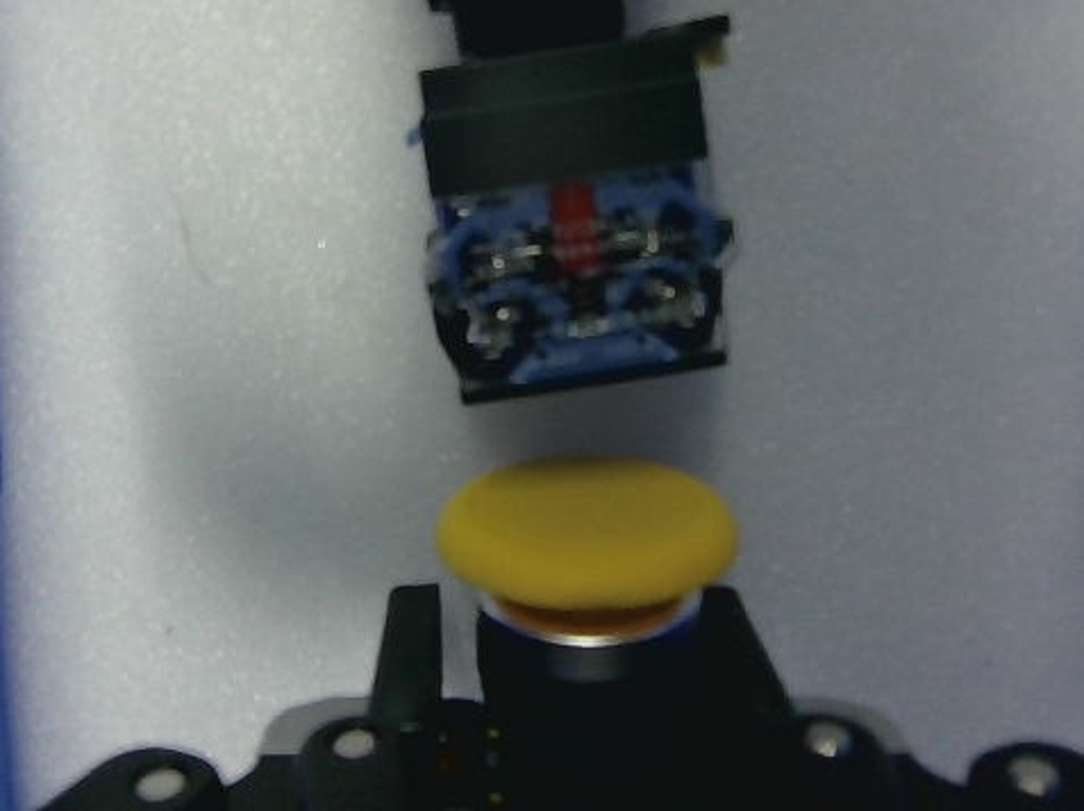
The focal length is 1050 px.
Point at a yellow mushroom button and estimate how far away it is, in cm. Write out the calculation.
Location: (553, 532)
Opposite edges: (439, 534), (735, 534)
Apparent size = 735 - 439 = 296 px
Actual size: about 3.7 cm
Depth = focal length * actual size / apparent size = 1050 * 3.7 / 296 = 13.1 cm
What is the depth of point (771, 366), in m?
0.155
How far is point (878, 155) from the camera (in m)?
0.151
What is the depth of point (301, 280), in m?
0.153
